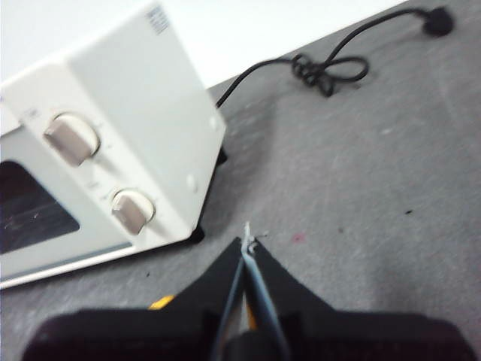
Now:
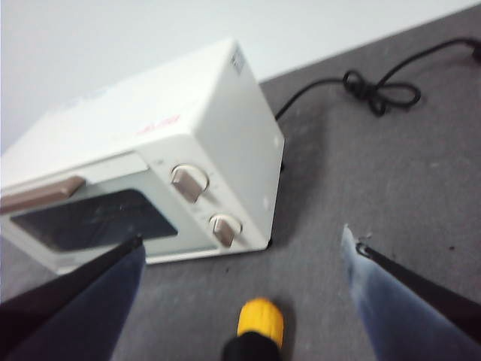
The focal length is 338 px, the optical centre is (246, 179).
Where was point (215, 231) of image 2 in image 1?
[115, 209]
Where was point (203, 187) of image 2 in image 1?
[92, 147]
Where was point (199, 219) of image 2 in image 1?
[99, 199]
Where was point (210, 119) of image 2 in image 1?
[99, 61]
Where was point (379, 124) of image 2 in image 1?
[329, 103]
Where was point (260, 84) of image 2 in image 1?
[213, 88]
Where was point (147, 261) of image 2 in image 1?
[53, 268]
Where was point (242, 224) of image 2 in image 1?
[154, 202]
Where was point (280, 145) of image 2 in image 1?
[219, 127]
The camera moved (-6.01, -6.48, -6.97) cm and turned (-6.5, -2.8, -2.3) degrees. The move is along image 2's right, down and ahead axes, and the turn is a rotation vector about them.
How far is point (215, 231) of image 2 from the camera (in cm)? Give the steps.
In image 1: (115, 209)
Lens distortion: small
Without the rotation = (115, 209) rotated by (6.5, 2.8, 2.3) degrees = (134, 166)
Parallax in x = 134 - 215 = -81 px
Pixels from centre = 134 - 246 = -112 px
Depth = (focal length · move right - pixels from centre · move ahead) / parallax = (338 · (-6.01) - (-112) · (-6.97)) / (-81) = (-2031.38 - 780.64) / (-81) = -2812.02 / (-81) = 34.7 cm
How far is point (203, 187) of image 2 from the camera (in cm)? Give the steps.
In image 1: (92, 147)
Lens distortion: small
Without the rotation = (92, 147) rotated by (6.5, 2.8, 2.3) degrees = (111, 103)
Parallax in x = 111 - 203 = -92 px
Pixels from centre = 111 - 246 = -135 px
Depth = (focal length · move right - pixels from centre · move ahead) / parallax = (338 · (-6.01) - (-135) · (-6.97)) / (-92) = (-2031.38 - 940.95) / (-92) = -2972.33 / (-92) = 32.3 cm
